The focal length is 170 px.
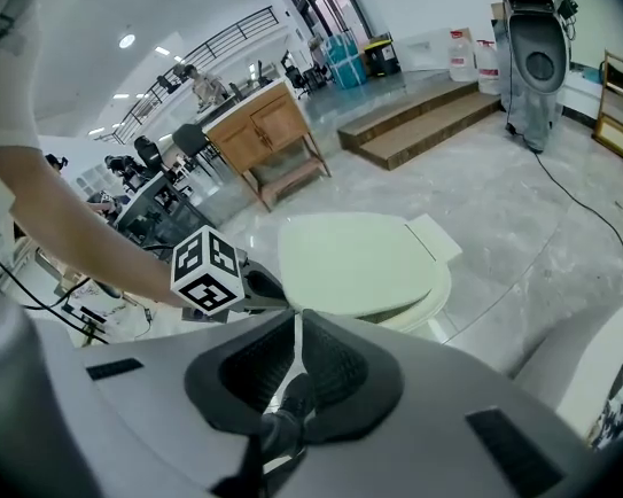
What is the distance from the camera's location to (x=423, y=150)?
95.4cm

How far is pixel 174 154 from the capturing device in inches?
221.68

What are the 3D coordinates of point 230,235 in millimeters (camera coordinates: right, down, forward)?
(-716, -107, 1437)

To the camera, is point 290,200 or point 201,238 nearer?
point 201,238

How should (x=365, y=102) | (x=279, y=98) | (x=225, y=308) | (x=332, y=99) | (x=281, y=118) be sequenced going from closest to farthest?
1. (x=225, y=308)
2. (x=279, y=98)
3. (x=281, y=118)
4. (x=365, y=102)
5. (x=332, y=99)

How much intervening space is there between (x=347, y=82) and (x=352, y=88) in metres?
0.366

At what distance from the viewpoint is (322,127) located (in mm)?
1297

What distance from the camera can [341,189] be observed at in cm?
111.7

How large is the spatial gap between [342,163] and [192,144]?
6.781ft

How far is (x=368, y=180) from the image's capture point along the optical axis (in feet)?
3.451

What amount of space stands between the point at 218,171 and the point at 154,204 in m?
1.343

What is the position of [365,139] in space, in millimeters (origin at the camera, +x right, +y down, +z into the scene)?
(418, -815, 1135)

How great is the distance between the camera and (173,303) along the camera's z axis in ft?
0.740

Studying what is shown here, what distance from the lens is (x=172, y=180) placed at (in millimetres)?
2005

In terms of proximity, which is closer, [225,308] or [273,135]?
[225,308]

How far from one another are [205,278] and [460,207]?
3.199 feet

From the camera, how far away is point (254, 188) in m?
1.242

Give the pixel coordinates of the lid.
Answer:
(357, 262)
